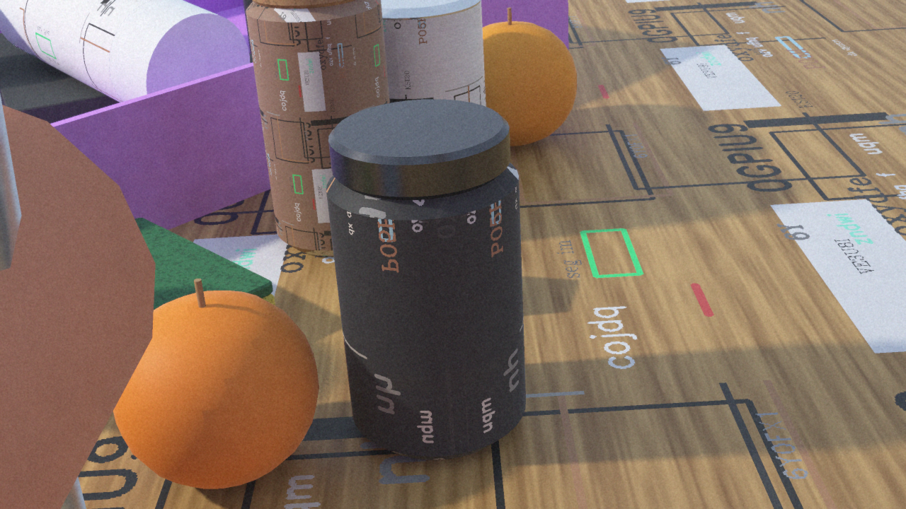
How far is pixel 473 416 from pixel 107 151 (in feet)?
0.904

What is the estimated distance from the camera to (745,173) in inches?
24.59

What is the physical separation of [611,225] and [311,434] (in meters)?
0.223

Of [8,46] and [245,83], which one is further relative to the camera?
[8,46]

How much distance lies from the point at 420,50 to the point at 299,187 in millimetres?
100

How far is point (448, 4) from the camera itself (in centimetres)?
56.9

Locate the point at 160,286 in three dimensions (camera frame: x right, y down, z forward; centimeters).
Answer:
(-13.0, 1.4, 48.2)

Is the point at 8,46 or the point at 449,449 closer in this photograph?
the point at 449,449

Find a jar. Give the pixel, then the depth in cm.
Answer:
(429, 275), 35.9 cm

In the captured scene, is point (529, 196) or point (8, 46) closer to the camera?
point (529, 196)

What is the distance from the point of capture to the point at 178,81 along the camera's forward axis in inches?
25.84

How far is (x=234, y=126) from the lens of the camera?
2.011 feet

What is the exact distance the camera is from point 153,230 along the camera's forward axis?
538mm

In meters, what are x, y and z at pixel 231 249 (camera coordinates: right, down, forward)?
(-0.116, -0.002, 0.571)

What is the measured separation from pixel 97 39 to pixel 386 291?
0.389m

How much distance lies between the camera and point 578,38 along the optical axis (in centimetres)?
90.3

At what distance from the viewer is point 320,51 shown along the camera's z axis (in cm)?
50.5

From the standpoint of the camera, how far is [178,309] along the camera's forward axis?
1.232 feet
